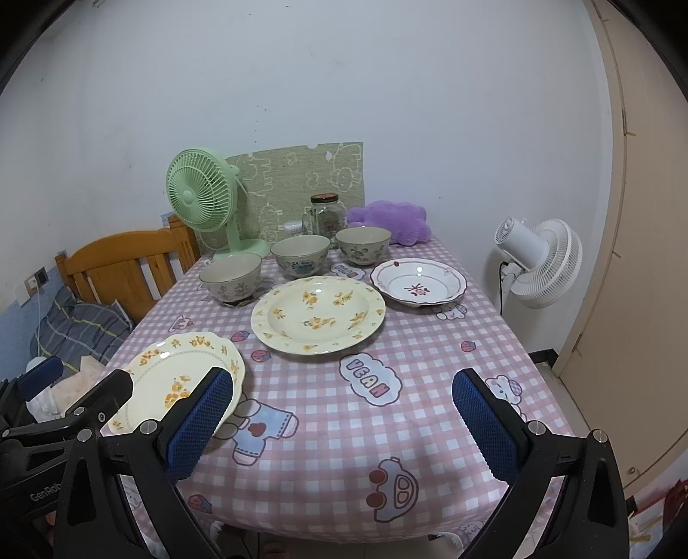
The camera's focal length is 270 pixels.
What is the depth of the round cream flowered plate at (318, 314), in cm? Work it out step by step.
Actual span ≈ 20.4 cm
Edge pixels: (250, 325), (385, 305)
Apparent span = √((385 − 250)² + (325 − 305)²) = 136 px
Depth = focal length × actual span ÷ apparent span = 270 × 20.4 ÷ 136 = 40.5 cm
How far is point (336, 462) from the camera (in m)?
0.224
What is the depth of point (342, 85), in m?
0.557
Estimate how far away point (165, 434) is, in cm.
6.1
